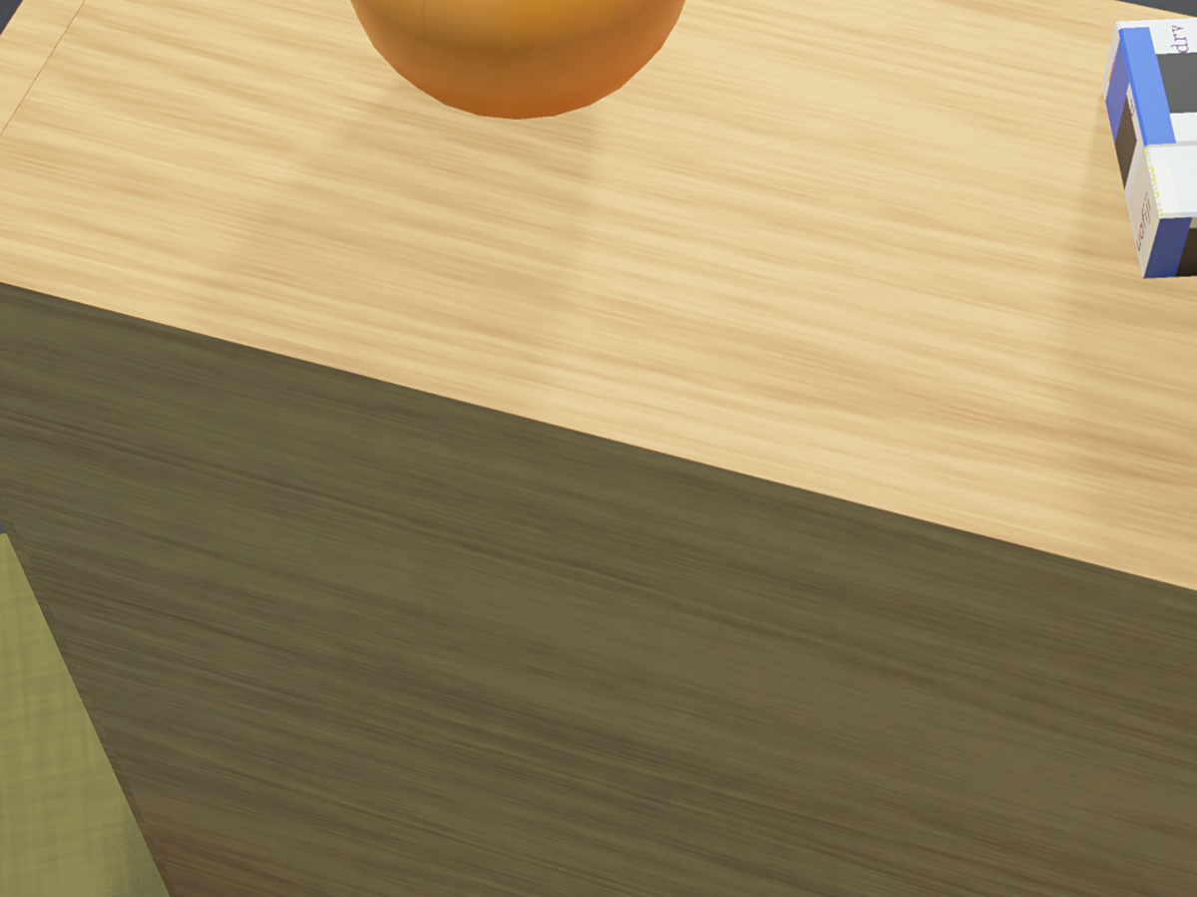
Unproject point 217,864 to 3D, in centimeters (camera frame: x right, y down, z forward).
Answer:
(-13.6, 14.9, 82.2)

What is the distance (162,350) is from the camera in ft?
1.78

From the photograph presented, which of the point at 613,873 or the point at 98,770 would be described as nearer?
the point at 613,873

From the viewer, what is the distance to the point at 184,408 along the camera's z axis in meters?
0.56

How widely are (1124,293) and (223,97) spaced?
22.5 centimetres

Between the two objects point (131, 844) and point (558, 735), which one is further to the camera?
point (131, 844)

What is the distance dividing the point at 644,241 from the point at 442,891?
0.31 metres

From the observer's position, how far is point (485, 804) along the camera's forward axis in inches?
27.61

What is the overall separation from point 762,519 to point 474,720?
6.50 inches

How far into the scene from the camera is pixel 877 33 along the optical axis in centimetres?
58.0

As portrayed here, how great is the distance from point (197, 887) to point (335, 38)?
15.17 inches

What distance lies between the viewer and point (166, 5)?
1.940ft

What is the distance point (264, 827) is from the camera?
0.78 m

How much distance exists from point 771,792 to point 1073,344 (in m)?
0.17

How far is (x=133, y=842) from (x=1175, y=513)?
0.55 m

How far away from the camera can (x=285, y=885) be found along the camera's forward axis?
2.681 feet

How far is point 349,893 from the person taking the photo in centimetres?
80.3

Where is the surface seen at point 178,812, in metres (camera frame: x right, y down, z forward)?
(-0.145, 0.126, 0.792)

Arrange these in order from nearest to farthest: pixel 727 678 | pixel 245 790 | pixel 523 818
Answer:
pixel 727 678 → pixel 523 818 → pixel 245 790

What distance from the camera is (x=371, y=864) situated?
2.537 ft

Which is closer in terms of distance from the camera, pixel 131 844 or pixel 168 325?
pixel 168 325

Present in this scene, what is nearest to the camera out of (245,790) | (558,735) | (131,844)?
(558,735)

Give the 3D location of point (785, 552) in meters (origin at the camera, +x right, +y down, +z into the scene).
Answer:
(0.043, 0.024, 0.528)
